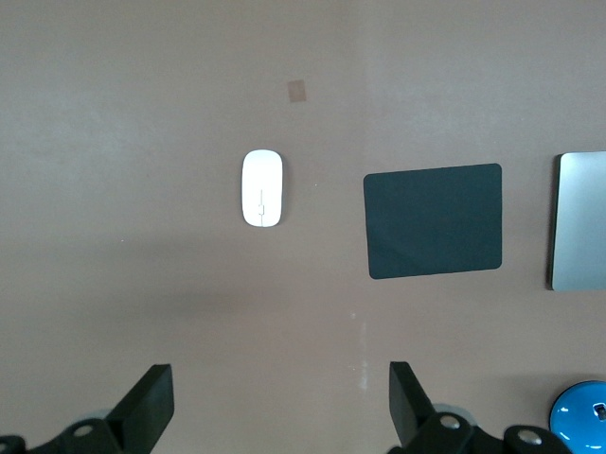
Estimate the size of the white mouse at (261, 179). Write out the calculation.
Real span ~ 11.3 cm
Opposite edges: (260, 226), (263, 150)
Span in pixels = sqrt((263 - 260)**2 + (226 - 150)**2) = 76 px
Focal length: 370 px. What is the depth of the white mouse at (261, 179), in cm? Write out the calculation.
Depth = focal length * real span / span in pixels = 370 * 11.3 / 76 = 55.0 cm
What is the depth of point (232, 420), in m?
0.623
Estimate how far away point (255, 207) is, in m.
0.546
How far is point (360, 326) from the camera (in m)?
0.590
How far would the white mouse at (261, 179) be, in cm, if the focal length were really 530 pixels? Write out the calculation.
Depth = focal length * real span / span in pixels = 530 * 11.3 / 76 = 78.8 cm
